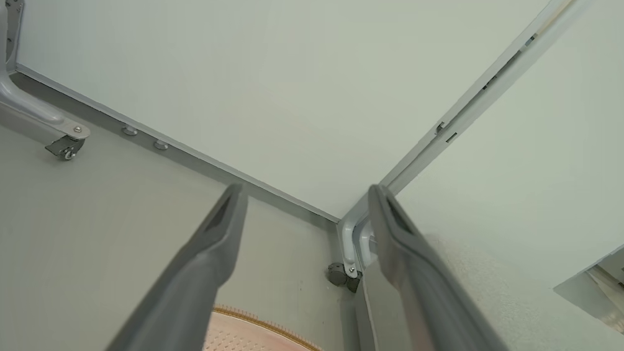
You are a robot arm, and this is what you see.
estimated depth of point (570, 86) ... 0.780 m.
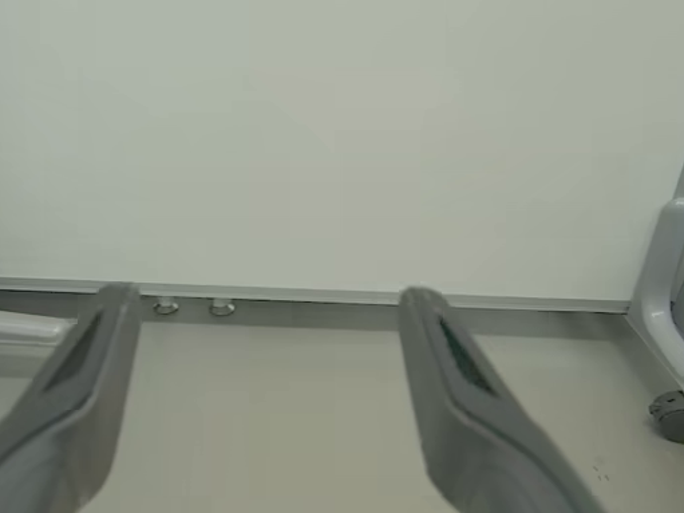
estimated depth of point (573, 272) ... 0.946 m.
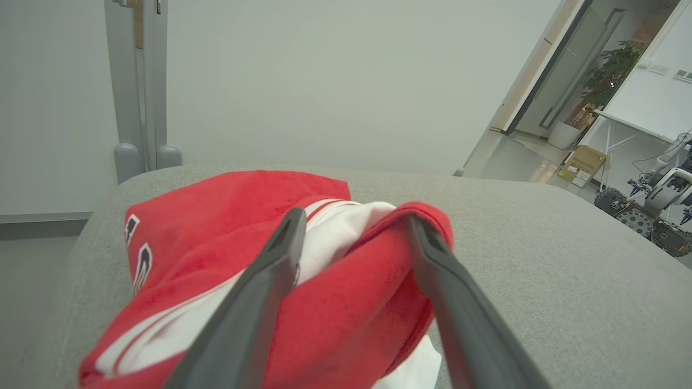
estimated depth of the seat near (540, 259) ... 0.338 m.
